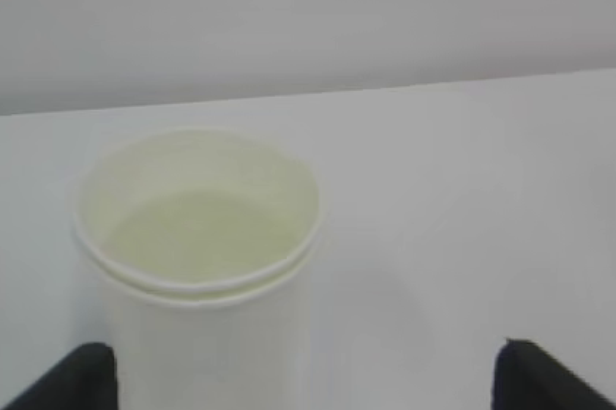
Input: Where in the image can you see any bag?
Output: no bag in this image
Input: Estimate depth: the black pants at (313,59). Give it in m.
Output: not in this picture
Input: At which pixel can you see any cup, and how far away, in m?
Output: (198,296), 0.174 metres
